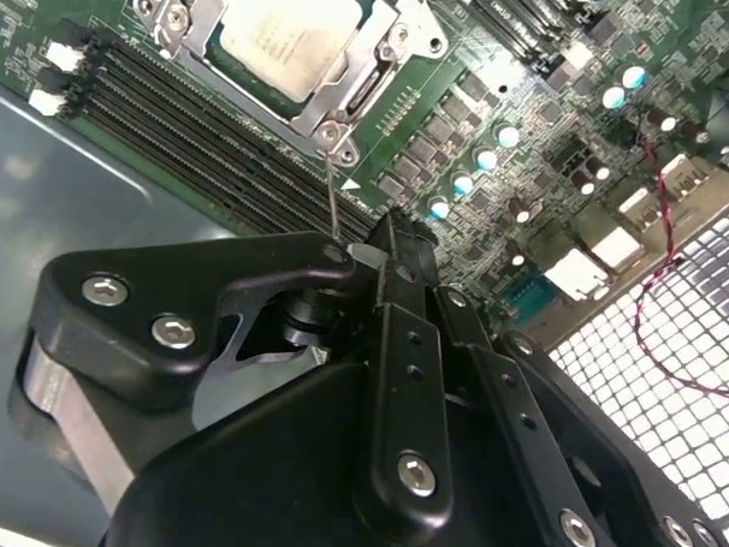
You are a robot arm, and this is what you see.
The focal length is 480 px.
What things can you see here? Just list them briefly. Black gripper, green motherboard, CPU in its socket, memory slots, capacitors, red and black wires, white-and-dark grid
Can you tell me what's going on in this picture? A black mechanical gripper with silver screws is positioned over a green circuit board, with its tip near the metal frame around a processor.
Quick one: depth of the cpu seen at x=280, y=34? Answer in a sentence. The depth is 17.2 cm.
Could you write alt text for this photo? A black robotic gripper reaches over a green computer motherboard next to its processor socket.
The point seen at x=215, y=29 or the point seen at x=332, y=196: which one is farther away from the camera? Tell me briefly. Looks like the point seen at x=332, y=196.
